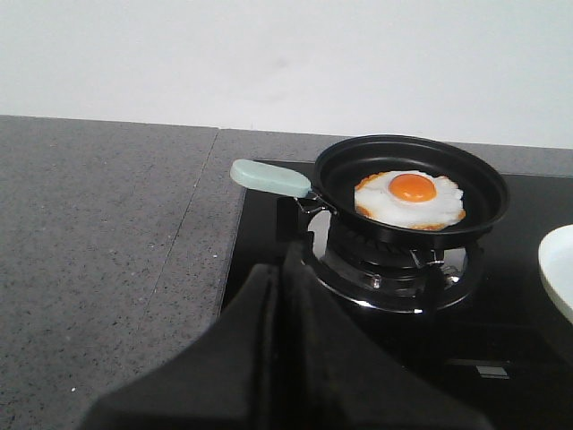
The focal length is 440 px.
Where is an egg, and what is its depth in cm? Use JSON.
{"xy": [408, 199], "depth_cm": 37.7}
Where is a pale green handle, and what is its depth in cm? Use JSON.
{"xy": [255, 175], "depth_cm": 31.9}
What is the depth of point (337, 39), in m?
0.588
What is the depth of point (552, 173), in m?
0.602
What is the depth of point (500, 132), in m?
0.659
